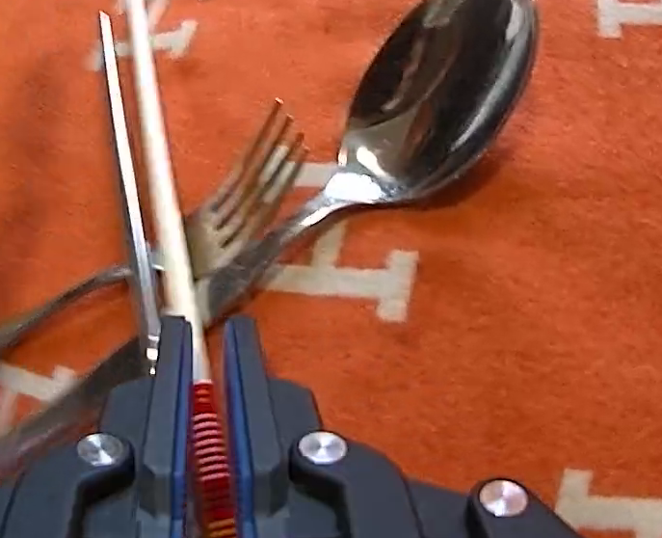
The large metal spoon seen at (x=444, y=84) — depth? (Unit: inches) Format: JSON
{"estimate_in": 5.0}
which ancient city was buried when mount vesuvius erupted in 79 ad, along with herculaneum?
pompeii
Distance of the wooden chopstick seen at (x=160, y=159) relative to the large metal spoon seen at (x=444, y=84)? (Unit: inches) Format: JSON
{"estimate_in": 3.3}
At what distance from the camera does the wooden chopstick seen at (x=160, y=159) appear? (Unit: inches) Format: JSON
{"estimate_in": 6.4}
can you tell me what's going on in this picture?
a dark gripper is over a pile of utensils, including a spoon, a fork and a pale stick with a red end, on an orange cloth with whitish markings.
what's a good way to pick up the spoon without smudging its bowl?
grip it by the handle
